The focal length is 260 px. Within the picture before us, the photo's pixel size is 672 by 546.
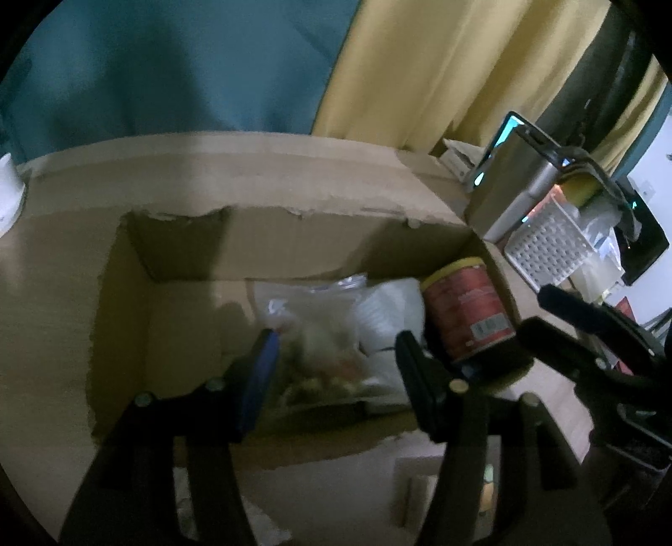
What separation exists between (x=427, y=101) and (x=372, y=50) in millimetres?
128

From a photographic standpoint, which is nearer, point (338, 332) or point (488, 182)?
point (338, 332)

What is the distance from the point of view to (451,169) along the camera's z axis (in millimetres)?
426

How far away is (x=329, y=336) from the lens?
0.147m

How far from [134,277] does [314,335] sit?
0.119 meters

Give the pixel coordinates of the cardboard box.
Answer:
(336, 209)

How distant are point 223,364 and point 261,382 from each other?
0.072 metres

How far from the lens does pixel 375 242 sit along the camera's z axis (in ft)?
0.589

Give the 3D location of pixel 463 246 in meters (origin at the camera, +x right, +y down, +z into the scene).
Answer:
(0.112, -0.022, 0.205)

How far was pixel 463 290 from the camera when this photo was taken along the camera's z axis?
0.498 ft

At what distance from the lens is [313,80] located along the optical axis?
28.2 centimetres

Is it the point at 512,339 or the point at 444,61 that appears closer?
the point at 512,339

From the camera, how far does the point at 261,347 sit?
0.328ft

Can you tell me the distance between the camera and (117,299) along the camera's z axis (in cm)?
10.0

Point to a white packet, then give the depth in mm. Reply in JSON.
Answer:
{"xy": [390, 311], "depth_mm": 163}

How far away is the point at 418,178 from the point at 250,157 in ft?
0.819

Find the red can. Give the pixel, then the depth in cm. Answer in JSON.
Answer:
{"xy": [466, 306], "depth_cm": 14.7}

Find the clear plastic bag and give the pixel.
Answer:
[318,311]

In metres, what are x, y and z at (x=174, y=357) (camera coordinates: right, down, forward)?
(-0.103, 0.056, 0.137)

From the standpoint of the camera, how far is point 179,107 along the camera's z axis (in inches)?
10.02

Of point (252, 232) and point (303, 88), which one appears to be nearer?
point (252, 232)
